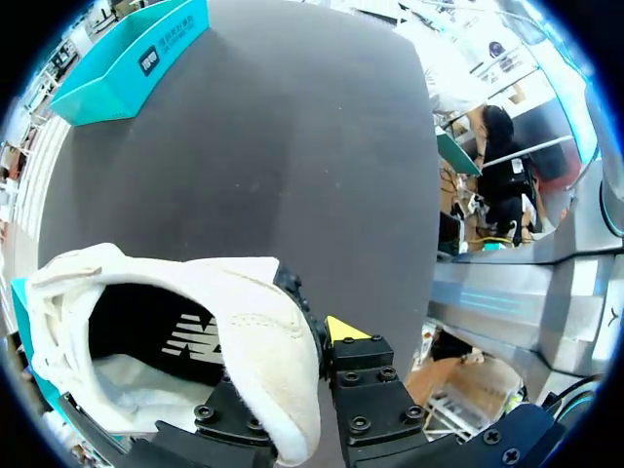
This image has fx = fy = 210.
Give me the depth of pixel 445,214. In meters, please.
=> approx. 0.886 m
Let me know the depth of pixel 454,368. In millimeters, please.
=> approx. 1277 mm
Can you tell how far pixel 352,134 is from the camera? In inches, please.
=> approx. 13.1 in
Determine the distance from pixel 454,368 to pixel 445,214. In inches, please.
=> approx. 60.2 in
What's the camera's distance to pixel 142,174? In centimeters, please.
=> approx. 24.8 cm
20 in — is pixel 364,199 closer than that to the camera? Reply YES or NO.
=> YES
